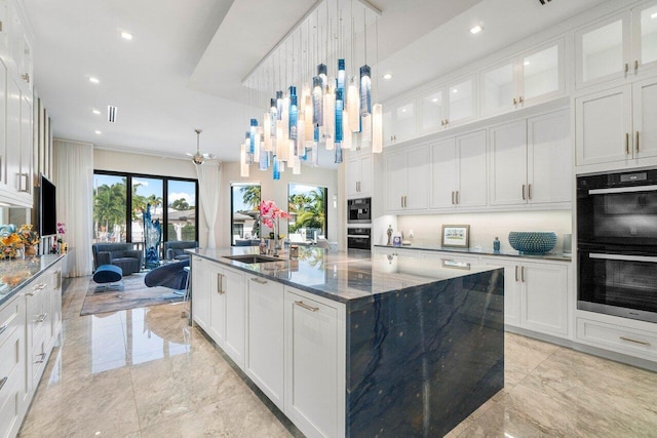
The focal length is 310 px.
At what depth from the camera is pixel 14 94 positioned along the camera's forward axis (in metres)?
2.39

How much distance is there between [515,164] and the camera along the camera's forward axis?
11.2 ft

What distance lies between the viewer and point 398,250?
4.36 meters

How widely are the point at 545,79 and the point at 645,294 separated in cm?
212

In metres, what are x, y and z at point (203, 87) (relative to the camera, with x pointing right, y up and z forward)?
(-1.58, 1.66, 3.87)

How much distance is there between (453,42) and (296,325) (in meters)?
3.14

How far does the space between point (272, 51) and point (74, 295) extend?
16.6ft

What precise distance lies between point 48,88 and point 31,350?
13.2 feet

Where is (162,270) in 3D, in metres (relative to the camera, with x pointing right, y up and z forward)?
(-2.29, -0.71, 4.22)

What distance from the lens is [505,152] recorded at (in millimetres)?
3488

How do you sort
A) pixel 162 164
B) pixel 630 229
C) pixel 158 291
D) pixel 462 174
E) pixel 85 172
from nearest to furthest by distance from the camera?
pixel 630 229 → pixel 462 174 → pixel 158 291 → pixel 85 172 → pixel 162 164

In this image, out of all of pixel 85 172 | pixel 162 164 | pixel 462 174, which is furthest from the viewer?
pixel 162 164

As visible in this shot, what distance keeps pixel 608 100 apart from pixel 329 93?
7.90ft

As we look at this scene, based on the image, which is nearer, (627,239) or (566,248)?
(627,239)

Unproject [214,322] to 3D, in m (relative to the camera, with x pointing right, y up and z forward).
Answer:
(-1.05, -0.95, 2.80)

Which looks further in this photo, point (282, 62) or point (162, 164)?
point (162, 164)

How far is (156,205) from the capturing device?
8086mm

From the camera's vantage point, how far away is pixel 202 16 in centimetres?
278

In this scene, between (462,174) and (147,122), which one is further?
(147,122)

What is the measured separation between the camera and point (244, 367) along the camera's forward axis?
2189 millimetres

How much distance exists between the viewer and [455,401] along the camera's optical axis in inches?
70.2

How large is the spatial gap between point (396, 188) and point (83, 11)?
4.01m

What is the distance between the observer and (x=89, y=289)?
546cm
